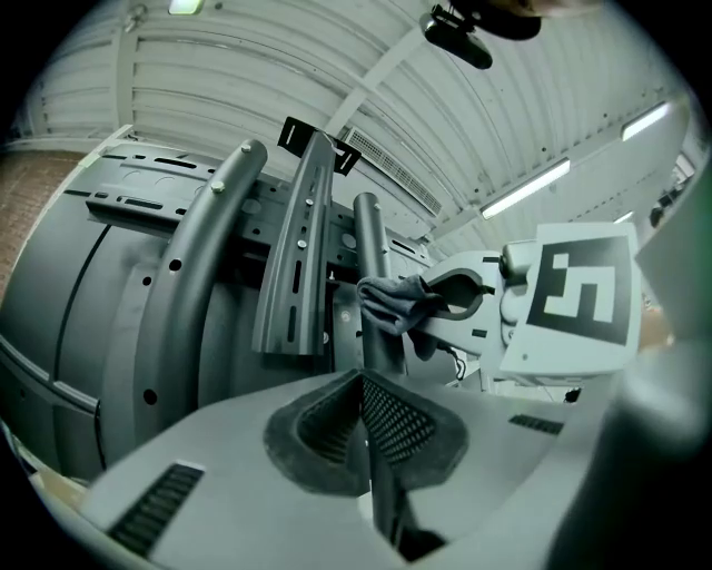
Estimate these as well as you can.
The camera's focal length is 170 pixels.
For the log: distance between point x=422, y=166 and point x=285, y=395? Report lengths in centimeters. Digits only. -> 194.8
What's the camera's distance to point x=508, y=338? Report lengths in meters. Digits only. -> 0.084
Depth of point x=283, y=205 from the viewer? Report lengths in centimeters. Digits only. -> 22.4
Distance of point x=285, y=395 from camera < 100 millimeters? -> yes
